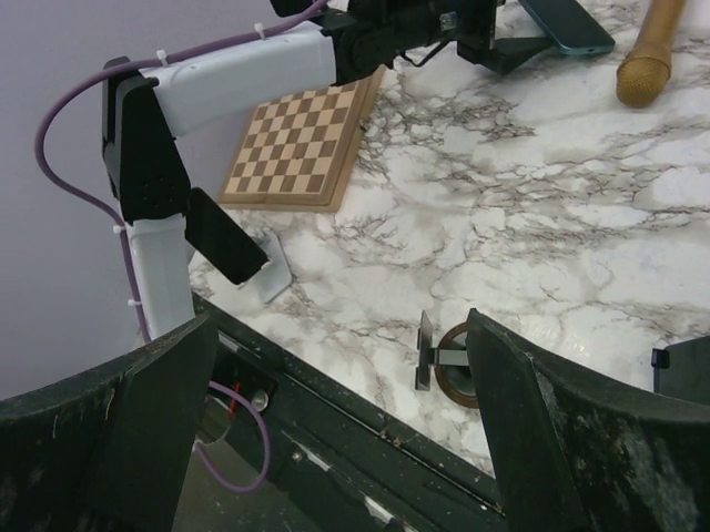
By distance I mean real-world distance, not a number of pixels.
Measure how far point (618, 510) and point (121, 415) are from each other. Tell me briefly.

roughly 9.3 cm

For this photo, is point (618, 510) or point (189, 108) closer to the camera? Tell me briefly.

Point (618, 510), I think.

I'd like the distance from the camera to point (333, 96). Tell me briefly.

Roughly 72.9 cm from the viewpoint.

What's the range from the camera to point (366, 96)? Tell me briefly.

About 69.2 cm.

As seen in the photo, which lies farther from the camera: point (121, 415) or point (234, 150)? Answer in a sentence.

Point (234, 150) lies farther out.

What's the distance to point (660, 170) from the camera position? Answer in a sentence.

The depth is 43.5 cm.

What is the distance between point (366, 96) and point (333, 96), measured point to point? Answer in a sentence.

I'd say 6.8 cm.

